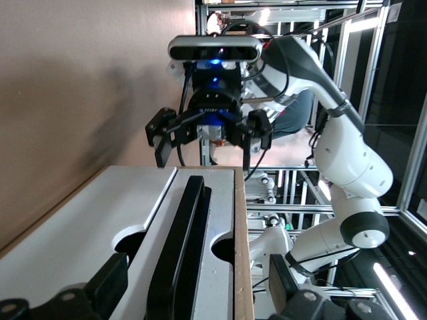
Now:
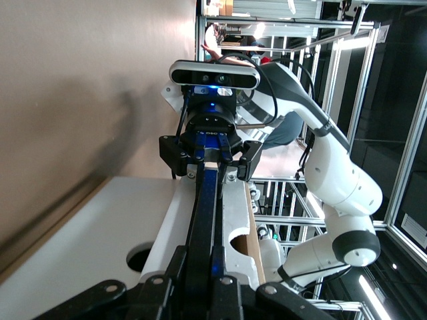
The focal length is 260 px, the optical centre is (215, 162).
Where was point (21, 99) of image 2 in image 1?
[2, 86]
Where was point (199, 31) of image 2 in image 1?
[201, 20]
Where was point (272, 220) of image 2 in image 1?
[284, 208]
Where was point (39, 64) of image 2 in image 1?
[19, 51]
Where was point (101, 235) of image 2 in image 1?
[92, 220]
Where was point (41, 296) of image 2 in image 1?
[28, 276]
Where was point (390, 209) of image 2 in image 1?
[403, 194]
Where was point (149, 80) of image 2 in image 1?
[145, 69]
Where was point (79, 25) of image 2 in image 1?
[62, 12]
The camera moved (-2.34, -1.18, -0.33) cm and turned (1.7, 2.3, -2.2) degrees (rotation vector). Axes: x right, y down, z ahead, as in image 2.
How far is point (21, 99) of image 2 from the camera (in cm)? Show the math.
Same point in image 1: (2, 86)
Lens distortion: small
Corrected for the turn = (2, 86) rotated by (-1.7, -2.3, 2.2) degrees = (-11, 83)
Parallax in x = -11 - 21 = -32 px
Pixels from centre = -11 - 215 = -226 px
Depth = (focal length × move right - pixels from centre × move ahead) / parallax = (260 × (-2.34) - (-226) × (-0.33)) / (-32) = (-608.4 - 74.58) / (-32) = -682.98 / (-32) = 21.3 cm
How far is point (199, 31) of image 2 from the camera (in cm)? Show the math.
Same point in image 1: (201, 20)
Lens distortion: small
Corrected for the turn = (201, 20) rotated by (-1.7, -2.3, 2.2) degrees = (196, 29)
Parallax in x = 196 - 199 = -3 px, too small to triangulate
Estimated depth ≈ 171.7 cm
